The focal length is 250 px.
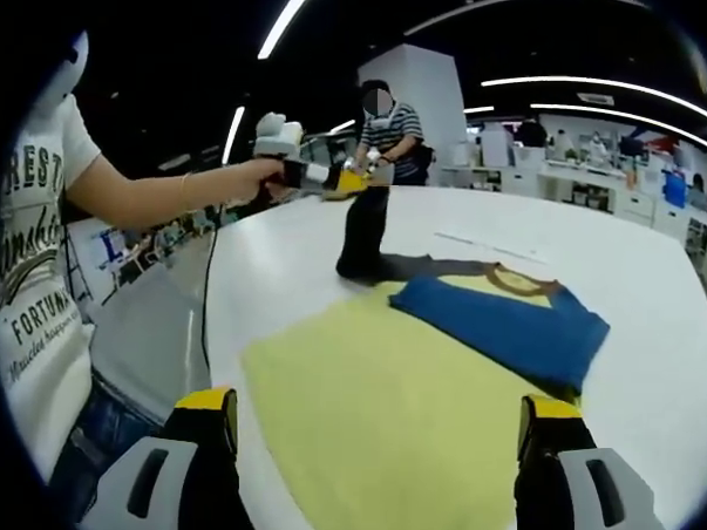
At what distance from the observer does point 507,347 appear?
0.757ft

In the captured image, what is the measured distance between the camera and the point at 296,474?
0.16 m

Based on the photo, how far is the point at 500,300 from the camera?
30.5cm

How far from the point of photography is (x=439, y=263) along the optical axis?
1.492ft

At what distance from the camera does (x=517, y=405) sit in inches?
6.56

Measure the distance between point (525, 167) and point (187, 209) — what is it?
2562mm

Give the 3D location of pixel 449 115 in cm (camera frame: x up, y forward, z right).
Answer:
(203.5, 272.2, 123.2)

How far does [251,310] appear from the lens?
0.45 m

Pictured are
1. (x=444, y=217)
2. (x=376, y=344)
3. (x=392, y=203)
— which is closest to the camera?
(x=376, y=344)

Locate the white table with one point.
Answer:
(643, 284)

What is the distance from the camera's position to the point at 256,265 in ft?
2.23

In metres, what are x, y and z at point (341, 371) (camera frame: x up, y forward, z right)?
(-0.121, 0.267, -0.015)

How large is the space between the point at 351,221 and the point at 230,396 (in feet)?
1.12

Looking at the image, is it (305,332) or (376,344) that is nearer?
(376,344)

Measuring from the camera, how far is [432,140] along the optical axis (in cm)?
264.3

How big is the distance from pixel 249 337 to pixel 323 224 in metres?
0.64

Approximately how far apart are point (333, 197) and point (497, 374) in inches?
54.09

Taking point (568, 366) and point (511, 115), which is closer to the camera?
point (568, 366)

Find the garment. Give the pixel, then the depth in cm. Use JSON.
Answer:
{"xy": [408, 401], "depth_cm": 21.0}
